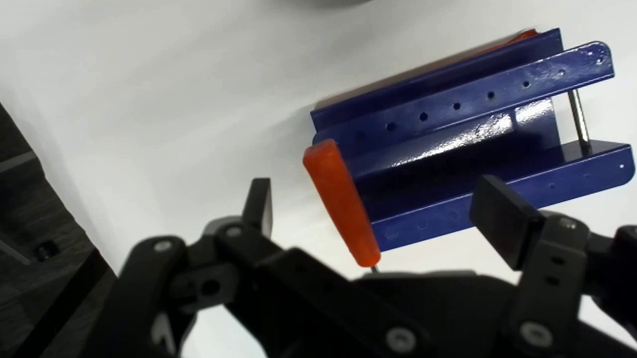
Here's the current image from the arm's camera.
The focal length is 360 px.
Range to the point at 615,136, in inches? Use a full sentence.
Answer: In this image, the depth of the point at 615,136 is roughly 12.4 inches.
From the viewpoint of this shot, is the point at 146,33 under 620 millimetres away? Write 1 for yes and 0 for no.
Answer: 1
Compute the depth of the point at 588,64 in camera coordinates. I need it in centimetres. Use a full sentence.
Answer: From the lens, the point at 588,64 is about 23.4 centimetres away.
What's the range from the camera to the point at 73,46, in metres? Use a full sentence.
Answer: From the viewpoint of this photo, the point at 73,46 is 0.363 metres away.
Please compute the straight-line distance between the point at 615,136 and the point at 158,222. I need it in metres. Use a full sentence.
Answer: The distance of the point at 615,136 from the point at 158,222 is about 0.442 metres.
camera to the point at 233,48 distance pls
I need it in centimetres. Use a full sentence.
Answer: From the lens, the point at 233,48 is about 34.2 centimetres away.
